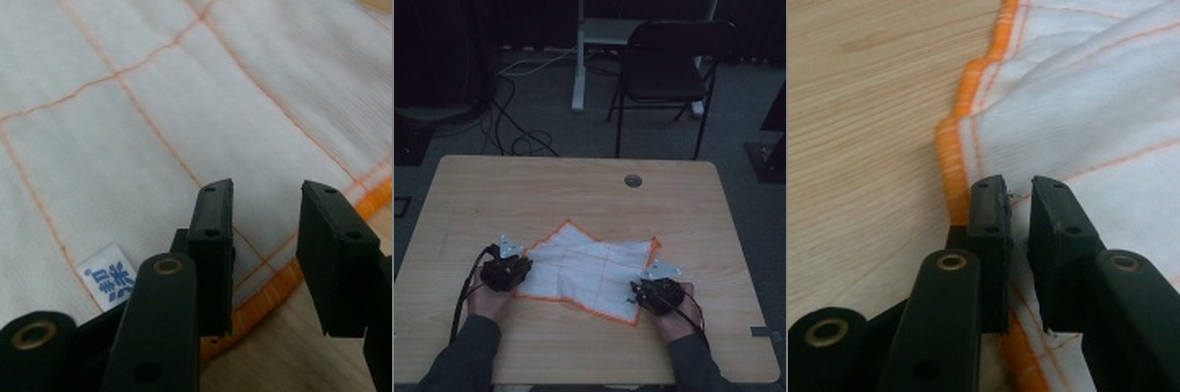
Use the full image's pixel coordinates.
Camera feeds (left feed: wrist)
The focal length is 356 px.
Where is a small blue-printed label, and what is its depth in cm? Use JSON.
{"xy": [110, 283], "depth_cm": 9.2}
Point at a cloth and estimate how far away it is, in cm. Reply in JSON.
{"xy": [88, 105], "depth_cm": 13.5}
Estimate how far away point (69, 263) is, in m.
0.09
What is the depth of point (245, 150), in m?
0.13
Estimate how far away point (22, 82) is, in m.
0.14
